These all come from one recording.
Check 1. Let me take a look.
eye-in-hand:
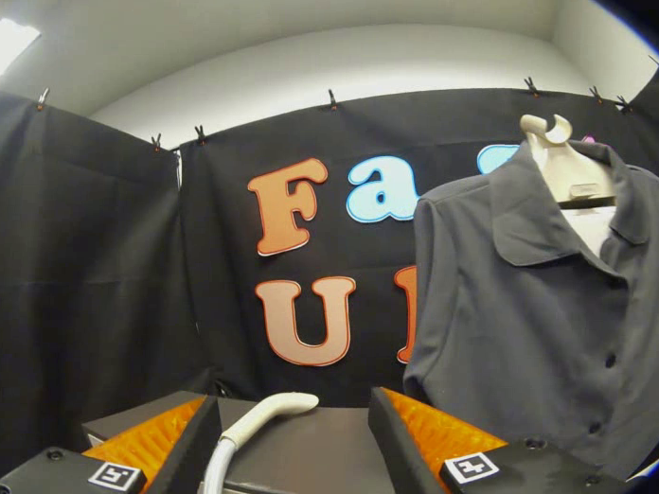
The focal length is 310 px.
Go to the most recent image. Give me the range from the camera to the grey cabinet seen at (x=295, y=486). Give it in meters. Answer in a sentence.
The camera depth at the grey cabinet seen at (x=295, y=486) is 0.253 m.
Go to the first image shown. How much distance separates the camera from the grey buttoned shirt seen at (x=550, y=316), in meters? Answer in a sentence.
The z-distance from the camera to the grey buttoned shirt seen at (x=550, y=316) is 0.225 m.
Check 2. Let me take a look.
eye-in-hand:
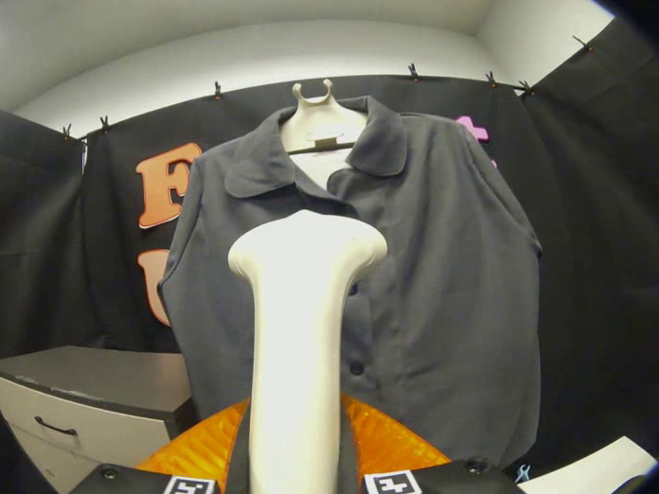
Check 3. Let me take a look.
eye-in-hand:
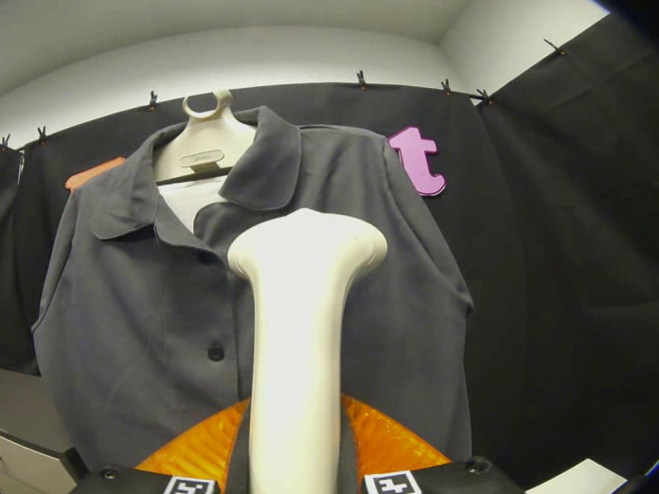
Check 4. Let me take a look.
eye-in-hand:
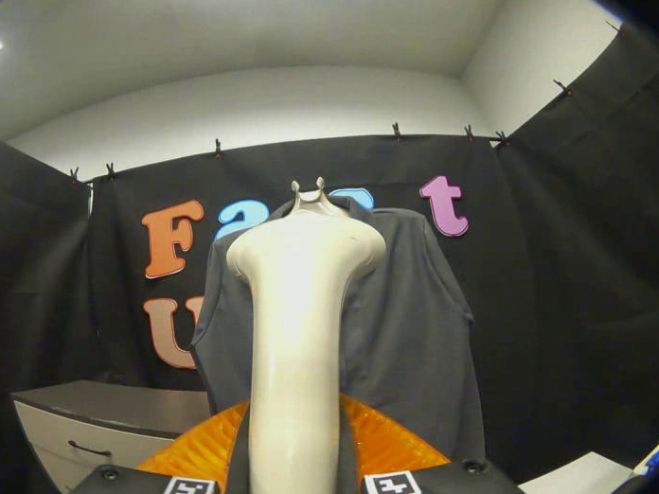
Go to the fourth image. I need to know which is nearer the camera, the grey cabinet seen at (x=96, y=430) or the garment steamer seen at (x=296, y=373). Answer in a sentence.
Between the grey cabinet seen at (x=96, y=430) and the garment steamer seen at (x=296, y=373), the one more in the foreground is the garment steamer.
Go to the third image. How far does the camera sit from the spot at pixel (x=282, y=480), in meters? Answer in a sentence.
The spot at pixel (x=282, y=480) has a depth from the camera of 0.070 m.
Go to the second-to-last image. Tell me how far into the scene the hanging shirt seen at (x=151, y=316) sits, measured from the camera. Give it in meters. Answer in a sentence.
The camera sees the hanging shirt seen at (x=151, y=316) at a depth of 0.232 m.
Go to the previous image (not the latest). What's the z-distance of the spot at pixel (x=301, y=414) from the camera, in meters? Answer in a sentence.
The range from the camera to the spot at pixel (x=301, y=414) is 0.093 m.
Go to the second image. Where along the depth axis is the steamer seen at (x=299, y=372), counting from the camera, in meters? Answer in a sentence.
The steamer seen at (x=299, y=372) lies at roughly 0.105 m from the camera.
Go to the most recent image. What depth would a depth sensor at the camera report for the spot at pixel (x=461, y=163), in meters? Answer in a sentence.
The z-distance from the camera to the spot at pixel (x=461, y=163) is 1.295 m.
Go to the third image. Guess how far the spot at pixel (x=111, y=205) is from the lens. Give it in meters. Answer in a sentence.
The range from the camera to the spot at pixel (x=111, y=205) is 0.261 m.
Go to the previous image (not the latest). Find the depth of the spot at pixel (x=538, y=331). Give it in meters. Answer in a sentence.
The range from the camera to the spot at pixel (x=538, y=331) is 0.858 m.
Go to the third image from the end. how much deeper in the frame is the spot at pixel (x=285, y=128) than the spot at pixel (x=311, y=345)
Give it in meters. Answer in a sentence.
From the viewpoint, the spot at pixel (x=285, y=128) is farther than the spot at pixel (x=311, y=345) by approximately 0.282 m.
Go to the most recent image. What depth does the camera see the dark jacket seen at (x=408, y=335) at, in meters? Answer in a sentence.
The distance from the camera to the dark jacket seen at (x=408, y=335) is 0.439 m.
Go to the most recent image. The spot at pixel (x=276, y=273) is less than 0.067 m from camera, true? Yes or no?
No
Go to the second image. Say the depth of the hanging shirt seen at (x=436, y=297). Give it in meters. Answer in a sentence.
The distance from the camera to the hanging shirt seen at (x=436, y=297) is 0.303 m.
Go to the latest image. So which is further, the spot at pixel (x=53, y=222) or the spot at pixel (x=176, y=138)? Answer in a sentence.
Of the spot at pixel (x=53, y=222) and the spot at pixel (x=176, y=138), the camera is farther from the spot at pixel (x=176, y=138).
